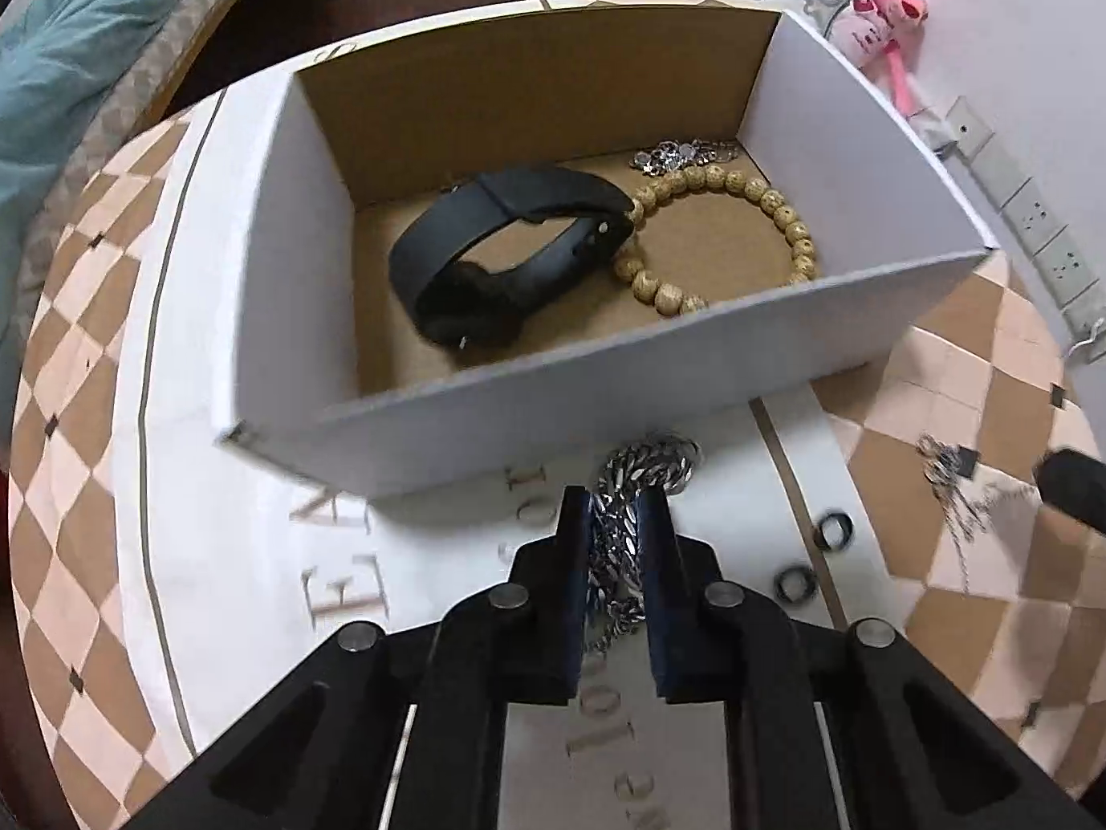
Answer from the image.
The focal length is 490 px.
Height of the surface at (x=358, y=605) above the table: 0.0 centimetres
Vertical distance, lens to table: 14.0 centimetres
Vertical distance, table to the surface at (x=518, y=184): 4.9 centimetres
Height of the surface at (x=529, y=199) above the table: 4.8 centimetres
